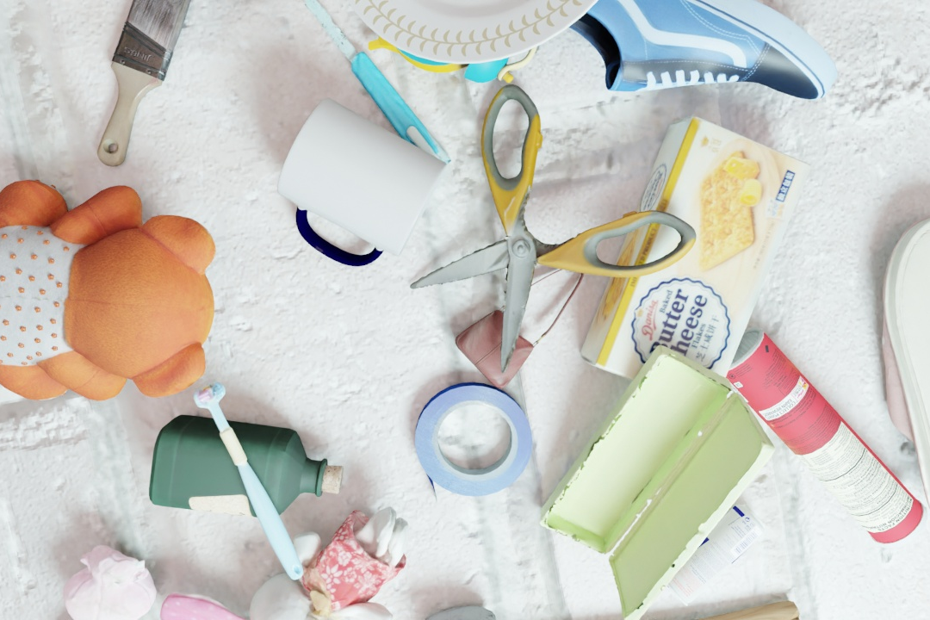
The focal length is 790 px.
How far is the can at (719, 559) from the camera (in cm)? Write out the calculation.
Edge pixels: (752, 516), (675, 596)
Actual size parallel to the image plane ≈ 9.3 cm
Apparent size = √((752 - 675)² + (596 - 516)²) = 111 px
Depth = focal length · actual size / apparent size = 790 · 9.3 / 111 = 66.2 cm
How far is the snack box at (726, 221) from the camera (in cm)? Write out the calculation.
Edge pixels: (728, 130), (630, 378)
Actual size parallel to the image plane ≈ 21.2 cm
Apparent size = √((728 - 630)² + (378 - 130)²) = 267 px
Depth = focal length · actual size / apparent size = 790 · 21.2 / 267 = 62.7 cm
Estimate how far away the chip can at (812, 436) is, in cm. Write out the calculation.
Edge pixels: (737, 348), (908, 534)
Actual size parallel to the image plane ≈ 21.1 cm
Apparent size = √((908 - 737)² + (534 - 348)²) = 253 px
Depth = focal length · actual size / apparent size = 790 · 21.1 / 253 = 65.9 cm
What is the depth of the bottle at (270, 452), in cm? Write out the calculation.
Edge pixels: (152, 457), (341, 479)
Actual size parallel to the image plane ≈ 14.4 cm
Apparent size = √((341 - 152)² + (479 - 457)²) = 190 px
Depth = focal length · actual size / apparent size = 790 · 14.4 / 190 = 59.9 cm
